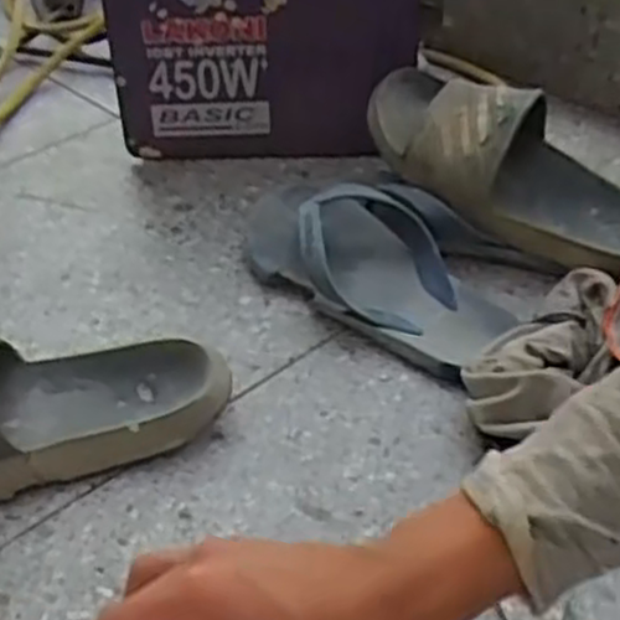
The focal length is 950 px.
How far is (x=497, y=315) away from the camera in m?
0.69

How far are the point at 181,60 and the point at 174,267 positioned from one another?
0.674 feet

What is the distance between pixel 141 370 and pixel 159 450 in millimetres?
64

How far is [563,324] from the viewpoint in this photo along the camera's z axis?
627 mm

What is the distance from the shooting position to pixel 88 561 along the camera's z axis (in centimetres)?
54.1

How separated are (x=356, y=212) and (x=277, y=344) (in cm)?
14.8

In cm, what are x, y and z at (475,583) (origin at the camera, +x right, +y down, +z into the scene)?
(6.5, 10.7, 37.0)

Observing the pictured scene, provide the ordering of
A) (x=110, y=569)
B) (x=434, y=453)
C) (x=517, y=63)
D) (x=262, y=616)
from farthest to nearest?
(x=517, y=63)
(x=434, y=453)
(x=110, y=569)
(x=262, y=616)

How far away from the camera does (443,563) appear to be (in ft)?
1.22

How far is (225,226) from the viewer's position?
2.695 ft

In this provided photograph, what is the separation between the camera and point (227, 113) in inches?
34.77

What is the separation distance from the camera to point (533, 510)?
0.37 meters

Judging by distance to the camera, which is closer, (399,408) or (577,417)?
(577,417)

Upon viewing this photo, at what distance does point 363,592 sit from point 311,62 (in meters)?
0.60

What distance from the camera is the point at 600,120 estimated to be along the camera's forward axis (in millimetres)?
954

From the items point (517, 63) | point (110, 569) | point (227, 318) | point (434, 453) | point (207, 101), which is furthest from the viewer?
point (517, 63)

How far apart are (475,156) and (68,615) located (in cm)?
44.0

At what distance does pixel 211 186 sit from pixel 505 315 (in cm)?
31.4

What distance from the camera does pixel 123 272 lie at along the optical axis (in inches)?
30.26

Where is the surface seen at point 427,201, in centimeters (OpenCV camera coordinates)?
(9.1, -8.4, 74.0)

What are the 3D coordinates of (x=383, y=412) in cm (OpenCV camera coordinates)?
(4.9, 6.8, 63.1)

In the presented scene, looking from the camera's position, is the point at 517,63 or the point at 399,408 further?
the point at 517,63

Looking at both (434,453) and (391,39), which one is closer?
(434,453)
